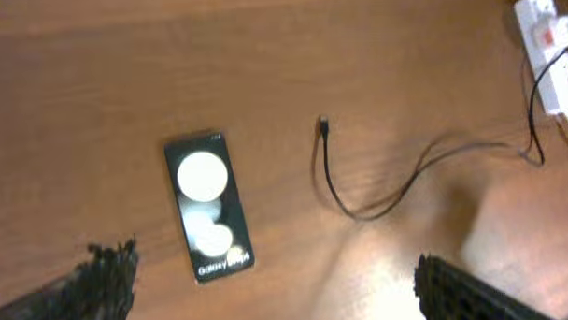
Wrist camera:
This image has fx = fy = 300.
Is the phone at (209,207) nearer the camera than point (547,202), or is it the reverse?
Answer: the phone at (209,207)
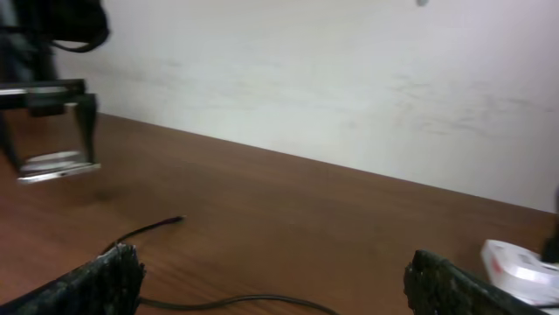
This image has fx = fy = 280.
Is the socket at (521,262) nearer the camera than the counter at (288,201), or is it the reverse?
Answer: the socket
